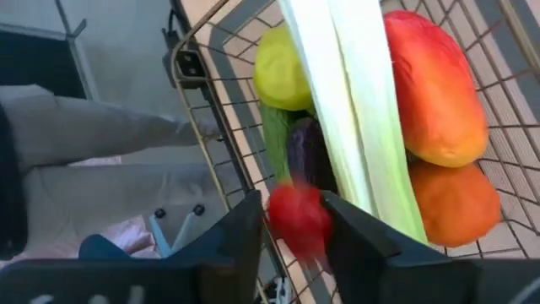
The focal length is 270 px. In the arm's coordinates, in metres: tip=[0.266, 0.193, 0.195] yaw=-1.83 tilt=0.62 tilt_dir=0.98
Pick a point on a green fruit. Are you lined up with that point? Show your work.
Green fruit: at (282, 85)
Going straight down, the gripper lands at: (294, 201)
Error right in the image ≈ -0.074 m
Error up in the image ≈ 0.055 m
Image right, in the arm's axes = (cos(yaw), sin(yaw)) = (cos(-1.83), sin(-1.83)) = (-0.256, -0.967)
Image up, in the arm's axes = (-sin(yaw), cos(yaw)) = (0.967, -0.256)
Move = error right · image right + error up · image up = -0.074 · (-0.256, -0.967) + 0.055 · (0.967, -0.256) = (0.072, 0.057) m
New position = tip + move = (0.266, 0.193) + (0.072, 0.057) = (0.338, 0.250) m
Distance to move = √(0.072² + 0.057²) = 0.092 m
Lined up (within 0.02 m)? 0.092 ≥ 0.02, so no
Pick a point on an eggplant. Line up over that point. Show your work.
Eggplant: at (310, 168)
Going straight down, the gripper lands at: (294, 201)
Error right in the image ≈ -0.037 m (as if seen from straight overhead; perspective puts the point's pixel right of the landing spot)
Error up in the image ≈ -0.009 m (as if seen from straight overhead; perspective puts the point's pixel above the landing spot)
Image right, in the arm's axes = (cos(yaw), sin(yaw)) = (cos(-1.83), sin(-1.83)) = (-0.256, -0.967)
Image up, in the arm's axes = (-sin(yaw), cos(yaw)) = (0.967, -0.256)
Move = error right · image right + error up · image up = -0.037 · (-0.256, -0.967) + (-0.009) · (0.967, -0.256) = (0.001, 0.038) m
New position = tip + move = (0.266, 0.193) + (0.001, 0.038) = (0.267, 0.231) m
Distance to move = √(0.001² + 0.038²) = 0.038 m
Lined up before moving (within 0.02 m)? 0.038 ≥ 0.02, so no
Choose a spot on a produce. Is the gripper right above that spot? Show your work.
Produce: at (441, 114)
Going straight down, the gripper lands at: (294, 201)
Error right in the image ≈ 0.044 m
Error up in the image ≈ 0.033 m
Image right, in the arm's axes = (cos(yaw), sin(yaw)) = (cos(-1.83), sin(-1.83)) = (-0.256, -0.967)
Image up, in the arm's axes = (-sin(yaw), cos(yaw)) = (0.967, -0.256)
Move = error right · image right + error up · image up = 0.044 · (-0.256, -0.967) + 0.033 · (0.967, -0.256) = (0.021, -0.051) m
New position = tip + move = (0.266, 0.193) + (0.021, -0.051) = (0.287, 0.142) m
Distance to move = √(0.021² + (-0.051)²) = 0.055 m
Lined up (within 0.02 m)? 0.055 ≥ 0.02, so no
